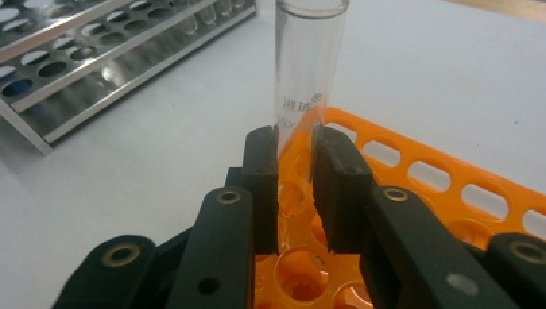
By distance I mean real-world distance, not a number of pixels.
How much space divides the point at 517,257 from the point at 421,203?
0.020 metres

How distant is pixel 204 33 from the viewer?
275mm

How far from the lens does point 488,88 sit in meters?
0.231

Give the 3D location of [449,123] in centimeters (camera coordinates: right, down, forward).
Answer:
(12.7, -2.2, 20.9)

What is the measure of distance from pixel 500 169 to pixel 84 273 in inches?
8.66

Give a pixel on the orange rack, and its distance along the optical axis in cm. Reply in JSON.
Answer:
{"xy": [453, 189], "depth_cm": 12.2}

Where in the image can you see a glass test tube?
(305, 68)

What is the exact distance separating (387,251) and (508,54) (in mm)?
290

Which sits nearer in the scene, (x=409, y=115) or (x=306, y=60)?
(x=306, y=60)

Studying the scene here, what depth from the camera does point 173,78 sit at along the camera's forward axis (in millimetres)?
256

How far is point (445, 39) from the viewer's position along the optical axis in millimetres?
277

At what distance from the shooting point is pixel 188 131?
0.708ft

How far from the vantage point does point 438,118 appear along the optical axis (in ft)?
0.699

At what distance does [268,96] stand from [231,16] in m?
0.115

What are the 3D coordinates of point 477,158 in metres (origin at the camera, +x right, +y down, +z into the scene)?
(0.133, 0.003, 0.189)

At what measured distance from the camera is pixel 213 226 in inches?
2.47

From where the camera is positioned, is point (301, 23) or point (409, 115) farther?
point (409, 115)

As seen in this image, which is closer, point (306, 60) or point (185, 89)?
point (306, 60)

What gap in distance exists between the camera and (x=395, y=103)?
0.737 feet
